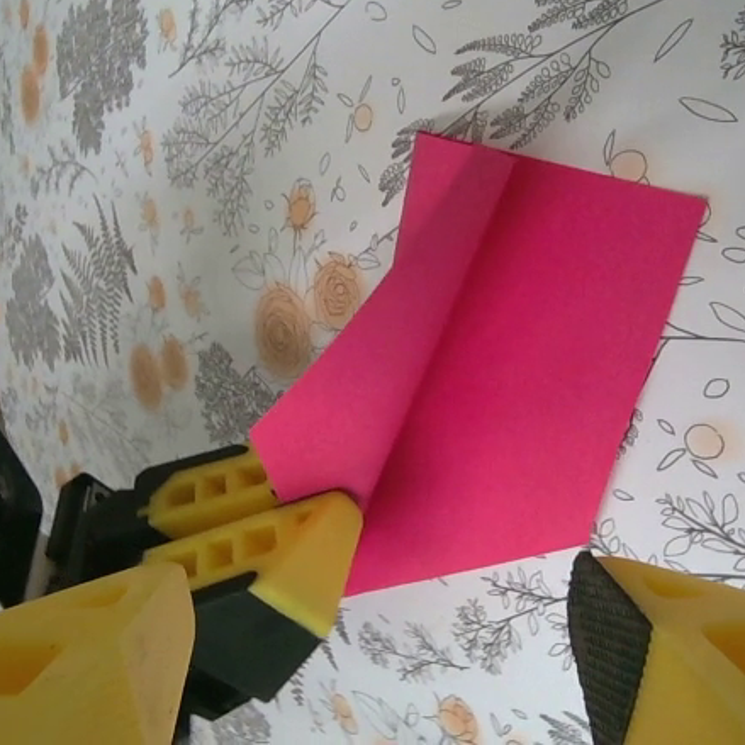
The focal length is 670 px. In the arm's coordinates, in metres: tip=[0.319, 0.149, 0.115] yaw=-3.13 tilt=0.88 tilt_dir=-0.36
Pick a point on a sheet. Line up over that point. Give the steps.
Sheet: at (523, 357)
Going straight down, the gripper lands at: (694, 434)
Offset right in the image ≈ -0.044 m
Offset up in the image ≈ 0.016 m
Image right, in the arm's axes = (cos(yaw), sin(yaw)) = (cos(-3.13), sin(-3.13)) = (-1.000, -0.012)
Image up, in the arm's axes = (-sin(yaw), cos(yaw)) = (0.012, -1.000)
Move = offset right * image right + offset up * image up = -0.044 * (-1.000, -0.012) + 0.016 * (0.012, -1.000) = (0.044, -0.015) m
New position = tip + move = (0.319, 0.149) + (0.044, -0.015) = (0.363, 0.134) m
Distance to move = sqrt(0.044^2 + (-0.015)^2) = 0.046 m
Already lined up (within 0.02 m)? 0.046 >= 0.02, so no
